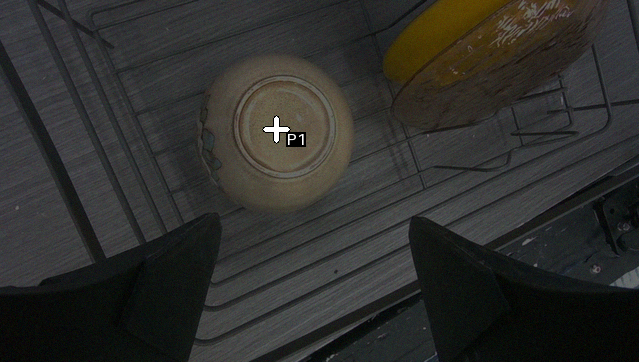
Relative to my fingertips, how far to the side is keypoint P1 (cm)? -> left by 2.1 centimeters
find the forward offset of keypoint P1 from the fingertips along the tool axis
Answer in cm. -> 6.1 centimeters
